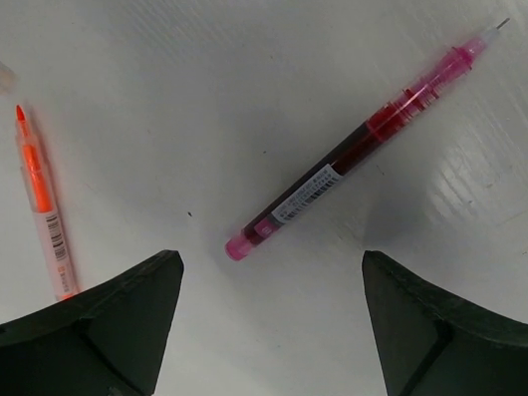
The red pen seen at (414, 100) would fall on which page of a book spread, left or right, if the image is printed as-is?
right

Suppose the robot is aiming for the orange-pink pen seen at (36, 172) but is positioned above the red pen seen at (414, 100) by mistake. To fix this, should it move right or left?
left

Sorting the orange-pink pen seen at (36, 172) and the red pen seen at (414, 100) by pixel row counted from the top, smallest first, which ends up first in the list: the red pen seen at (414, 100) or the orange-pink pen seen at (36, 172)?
the red pen

